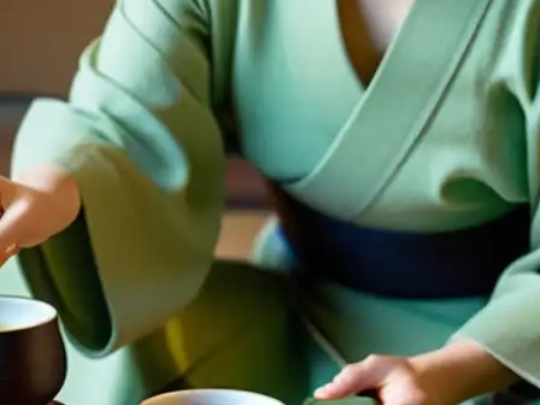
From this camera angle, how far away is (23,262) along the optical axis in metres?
2.17

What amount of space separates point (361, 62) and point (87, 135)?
375 mm

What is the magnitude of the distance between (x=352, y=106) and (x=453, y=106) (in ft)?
0.45

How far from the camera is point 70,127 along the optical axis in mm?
2306

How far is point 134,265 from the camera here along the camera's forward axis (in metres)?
2.26

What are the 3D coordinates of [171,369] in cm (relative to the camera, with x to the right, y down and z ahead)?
(-13, 23, 237)

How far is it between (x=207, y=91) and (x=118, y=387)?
1.39ft

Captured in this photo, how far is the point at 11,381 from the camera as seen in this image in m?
1.86

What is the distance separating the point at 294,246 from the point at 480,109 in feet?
1.63

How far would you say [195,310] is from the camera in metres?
2.46

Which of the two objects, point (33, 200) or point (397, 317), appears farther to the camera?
point (397, 317)

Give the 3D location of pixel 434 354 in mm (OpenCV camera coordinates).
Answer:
(198, 184, 2115)

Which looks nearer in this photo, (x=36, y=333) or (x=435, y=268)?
(x=36, y=333)

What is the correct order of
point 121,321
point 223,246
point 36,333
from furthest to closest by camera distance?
point 223,246 > point 121,321 > point 36,333

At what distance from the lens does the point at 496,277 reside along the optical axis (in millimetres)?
2447

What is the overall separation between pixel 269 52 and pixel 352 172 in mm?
199

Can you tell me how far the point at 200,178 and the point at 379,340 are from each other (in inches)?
13.5

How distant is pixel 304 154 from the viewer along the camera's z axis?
7.73 ft

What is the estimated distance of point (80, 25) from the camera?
13.8ft

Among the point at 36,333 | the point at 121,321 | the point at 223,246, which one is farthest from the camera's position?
the point at 223,246

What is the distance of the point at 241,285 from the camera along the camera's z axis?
2541 mm

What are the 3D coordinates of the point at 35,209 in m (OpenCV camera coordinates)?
(-0.28, 0.01, 2.06)

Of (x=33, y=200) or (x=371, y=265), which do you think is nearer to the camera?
(x=33, y=200)
